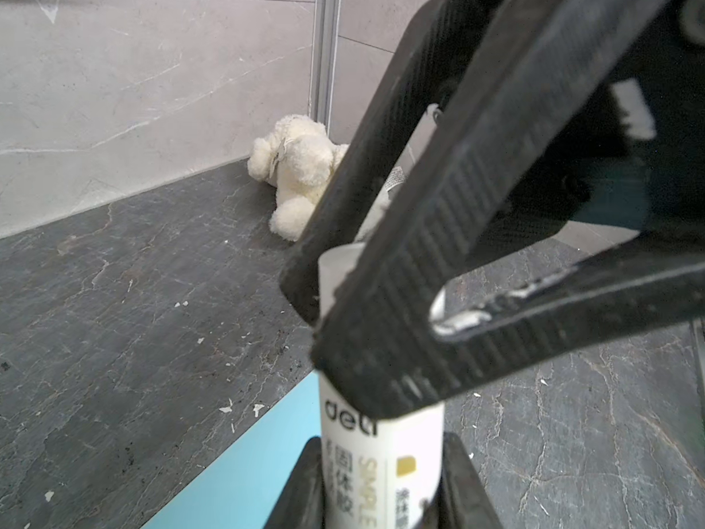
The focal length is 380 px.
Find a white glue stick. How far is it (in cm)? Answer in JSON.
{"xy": [382, 457], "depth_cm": 6.5}
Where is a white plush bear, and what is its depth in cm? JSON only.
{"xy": [295, 158], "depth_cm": 43.8}
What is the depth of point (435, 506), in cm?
7.3
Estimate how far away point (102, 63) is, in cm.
46.6
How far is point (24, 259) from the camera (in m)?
0.398
